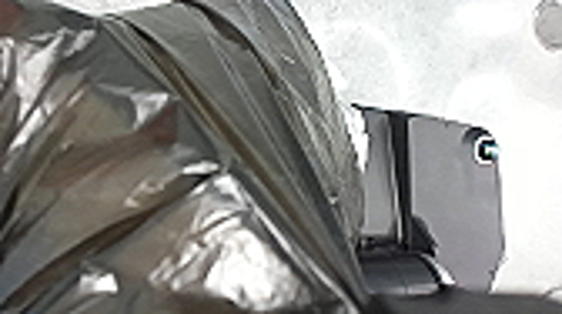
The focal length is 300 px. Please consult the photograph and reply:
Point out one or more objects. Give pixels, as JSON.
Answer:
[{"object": "trash bag", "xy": [168, 192]}]

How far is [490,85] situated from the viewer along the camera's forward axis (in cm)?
105.5

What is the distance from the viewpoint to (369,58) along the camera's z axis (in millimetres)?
905

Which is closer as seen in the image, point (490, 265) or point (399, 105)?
point (490, 265)

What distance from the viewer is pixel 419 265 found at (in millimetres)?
441

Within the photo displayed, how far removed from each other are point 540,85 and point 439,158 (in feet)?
2.93

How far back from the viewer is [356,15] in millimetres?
891

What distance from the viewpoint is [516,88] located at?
3.582 feet

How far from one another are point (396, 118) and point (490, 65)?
2.426 ft

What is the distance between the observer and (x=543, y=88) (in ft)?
3.71

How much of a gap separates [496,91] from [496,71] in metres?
0.07

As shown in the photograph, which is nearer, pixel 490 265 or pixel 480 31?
pixel 490 265

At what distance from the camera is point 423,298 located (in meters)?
0.07

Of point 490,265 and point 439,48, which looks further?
point 439,48

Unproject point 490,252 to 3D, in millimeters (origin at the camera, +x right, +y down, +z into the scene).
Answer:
(412, 188, 597)

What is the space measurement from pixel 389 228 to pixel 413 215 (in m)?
0.05

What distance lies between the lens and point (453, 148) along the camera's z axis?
595 mm

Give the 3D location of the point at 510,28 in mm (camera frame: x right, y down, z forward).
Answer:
(821, -463, 1085)
